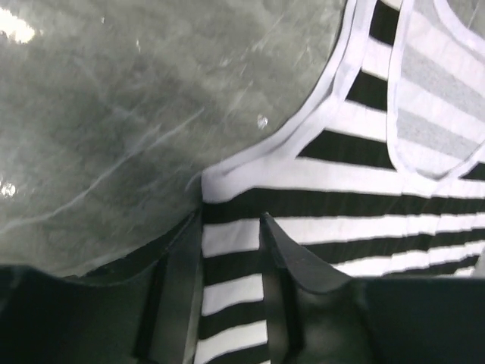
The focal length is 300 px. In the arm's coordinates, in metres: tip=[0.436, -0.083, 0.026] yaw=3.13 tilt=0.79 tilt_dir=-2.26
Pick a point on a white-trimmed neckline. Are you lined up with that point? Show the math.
White-trimmed neckline: at (472, 41)
Where the gripper would land if lowered vertically: (220, 212)
Gap right in the image ~ 0.222 m
Gap up in the image ~ 0.102 m
Image right, in the arm's axes = (cos(yaw), sin(yaw)) = (cos(3.13), sin(3.13)) = (-1.000, 0.012)
Image up, in the arm's axes = (-sin(yaw), cos(yaw)) = (-0.012, -1.000)
Move = gap right * image right + gap up * image up = 0.222 * (-1.000, 0.012) + 0.102 * (-0.012, -1.000) = (-0.223, -0.099) m
Target = tip + move = (0.436, -0.083) + (-0.223, -0.099) = (0.213, -0.182) m
Distance to move = sqrt((-0.223)**2 + (-0.099)**2) = 0.244 m
Lined up (within 0.02 m)? 0.244 >= 0.02, so no
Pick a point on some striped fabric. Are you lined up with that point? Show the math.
Striped fabric: at (371, 177)
Where the gripper would land if lowered vertically: (220, 212)
Gap right in the image ~ 0.125 m
Gap up in the image ~ 0.002 m
Image right, in the arm's axes = (cos(yaw), sin(yaw)) = (cos(3.13), sin(3.13)) = (-1.000, 0.012)
Image up, in the arm's axes = (-sin(yaw), cos(yaw)) = (-0.012, -1.000)
Move = gap right * image right + gap up * image up = 0.125 * (-1.000, 0.012) + 0.002 * (-0.012, -1.000) = (-0.125, -0.001) m
Target = tip + move = (0.436, -0.083) + (-0.125, -0.001) = (0.311, -0.084) m
Distance to move = sqrt((-0.125)**2 + (-0.001)**2) = 0.125 m
Lined up (within 0.02 m)? 0.125 >= 0.02, so no
